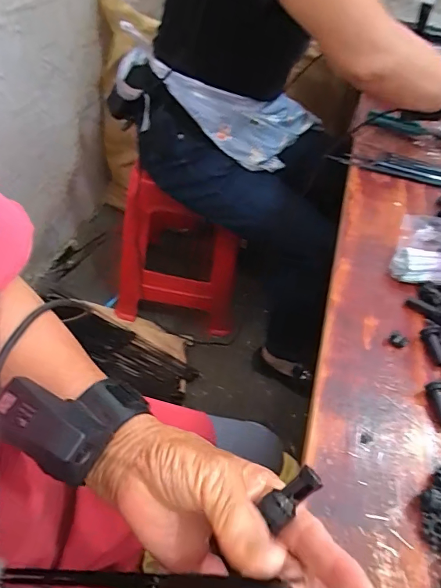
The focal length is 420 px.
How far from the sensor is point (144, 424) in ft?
0.852

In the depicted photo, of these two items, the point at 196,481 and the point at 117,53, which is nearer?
the point at 196,481

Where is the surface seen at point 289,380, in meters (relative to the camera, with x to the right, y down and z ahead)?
(0.196, 0.248, 1.178)

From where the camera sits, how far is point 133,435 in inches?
9.97

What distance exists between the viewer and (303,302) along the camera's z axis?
3.696ft

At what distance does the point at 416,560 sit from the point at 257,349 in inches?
38.22

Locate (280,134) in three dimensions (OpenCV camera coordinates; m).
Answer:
(0.134, -0.344, 0.943)

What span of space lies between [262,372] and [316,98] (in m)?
0.819

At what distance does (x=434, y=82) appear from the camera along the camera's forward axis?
590 mm

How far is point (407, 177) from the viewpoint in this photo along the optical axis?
0.628m

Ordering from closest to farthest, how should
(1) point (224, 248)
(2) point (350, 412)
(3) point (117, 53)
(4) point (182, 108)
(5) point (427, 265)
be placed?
1. (2) point (350, 412)
2. (5) point (427, 265)
3. (4) point (182, 108)
4. (1) point (224, 248)
5. (3) point (117, 53)

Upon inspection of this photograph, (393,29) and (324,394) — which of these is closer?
(324,394)

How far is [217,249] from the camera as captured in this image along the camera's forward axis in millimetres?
1112

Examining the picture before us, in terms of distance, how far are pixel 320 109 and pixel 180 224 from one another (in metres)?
0.568

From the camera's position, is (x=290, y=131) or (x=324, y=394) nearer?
(x=324, y=394)

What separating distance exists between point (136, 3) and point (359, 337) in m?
1.337

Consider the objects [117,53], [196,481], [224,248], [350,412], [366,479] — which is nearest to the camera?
[196,481]

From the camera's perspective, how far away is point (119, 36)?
1227mm

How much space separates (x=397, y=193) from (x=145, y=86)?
56.6 cm

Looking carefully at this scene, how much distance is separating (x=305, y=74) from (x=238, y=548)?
52.18 inches

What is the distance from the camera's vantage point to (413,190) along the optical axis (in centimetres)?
60.5

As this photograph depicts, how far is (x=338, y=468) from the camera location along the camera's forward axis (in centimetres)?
30.6

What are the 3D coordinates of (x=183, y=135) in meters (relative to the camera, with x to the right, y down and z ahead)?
(-0.074, -0.318, 0.885)
